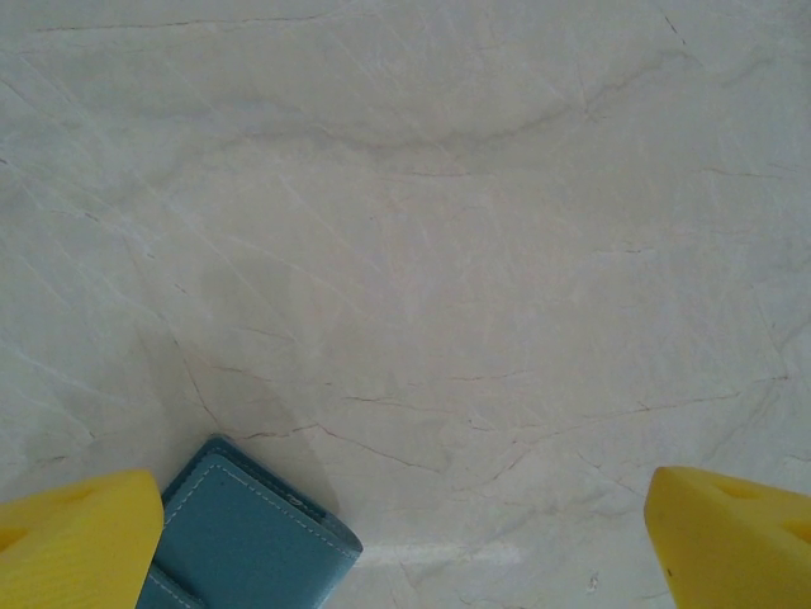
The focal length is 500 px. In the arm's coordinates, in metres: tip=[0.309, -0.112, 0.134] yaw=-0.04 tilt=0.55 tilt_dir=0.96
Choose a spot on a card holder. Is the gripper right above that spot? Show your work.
Card holder: at (246, 539)
Going straight down, the gripper lands at: (312, 393)
Error right in the picture: about -0.027 m
Error up in the picture: about -0.047 m
Picture right, in the arm's axes = (cos(yaw), sin(yaw)) = (cos(-0.04), sin(-0.04)) = (0.999, -0.040)
Picture up, in the arm's axes = (-sin(yaw), cos(yaw)) = (0.040, 0.999)
Move = error right * picture right + error up * picture up = -0.027 * (0.999, -0.040) + (-0.047) * (0.040, 0.999) = (-0.029, -0.046) m
Goal = tip + move = (0.309, -0.112) + (-0.029, -0.046) = (0.280, -0.158) m
Length of the move = sqrt((-0.029)^2 + (-0.046)^2) = 0.054 m
Lined up (within 0.02 m)? 0.054 >= 0.02, so no
